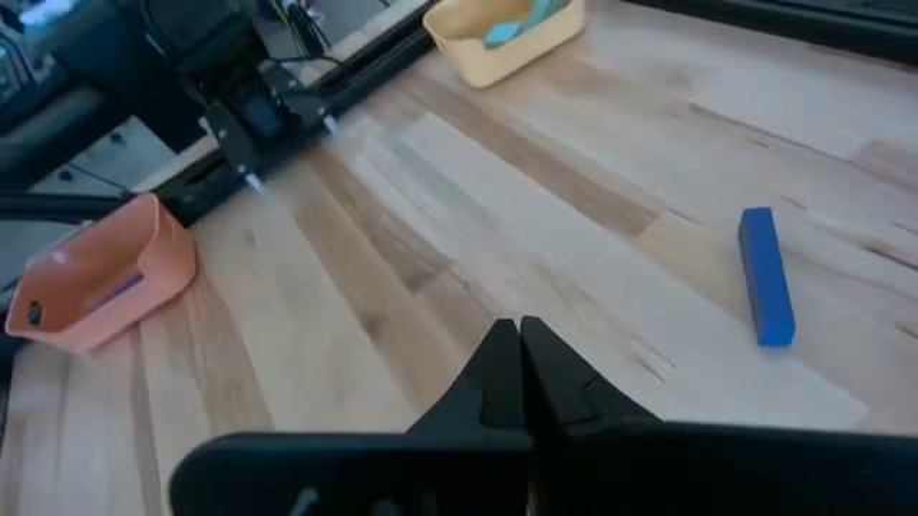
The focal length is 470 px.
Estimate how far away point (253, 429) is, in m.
0.328
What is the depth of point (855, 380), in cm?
22.1
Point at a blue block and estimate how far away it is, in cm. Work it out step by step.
Position in the image: (766, 277)
Endpoints: (753, 208), (779, 348)
Apparent span = sqrt((779 - 753)^2 + (348 - 208)^2) = 142 px
Actual span ≈ 8.0 cm
Depth = focal length * actual span / apparent span = 470 * 8.0 / 142 = 26.5 cm
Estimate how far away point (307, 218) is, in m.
0.452
